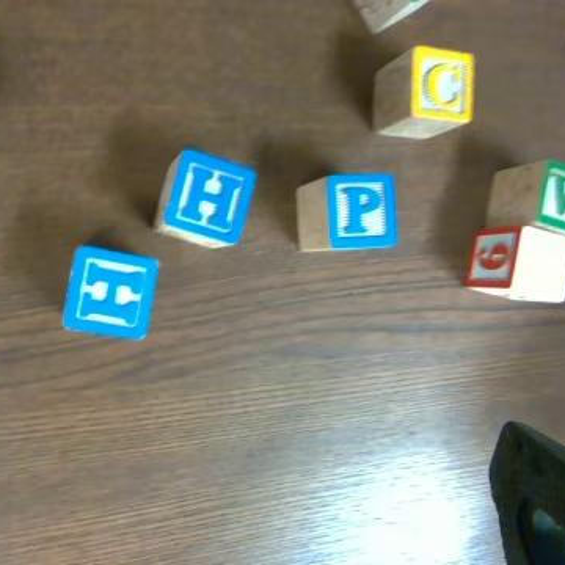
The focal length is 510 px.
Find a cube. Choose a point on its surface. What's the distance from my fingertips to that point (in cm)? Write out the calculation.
Where the fingertips would meet: pixel (204, 463), depth ≈ 9.5 cm
Cube: pixel (346, 203), depth ≈ 20.8 cm
Forward = object depth − fingertip depth = 20.8 − 9.5 = 11.3 cm
Right of the fingertips ≈ 5.7 cm
Down from the fingertips ≈ -6.6 cm
Distance = √(forward² + right² + down²) = √(11.3² + 5.7² + (-6.6)²) = 14.3 cm
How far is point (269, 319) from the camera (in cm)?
23.3
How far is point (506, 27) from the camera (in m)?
0.261
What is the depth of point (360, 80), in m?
0.242
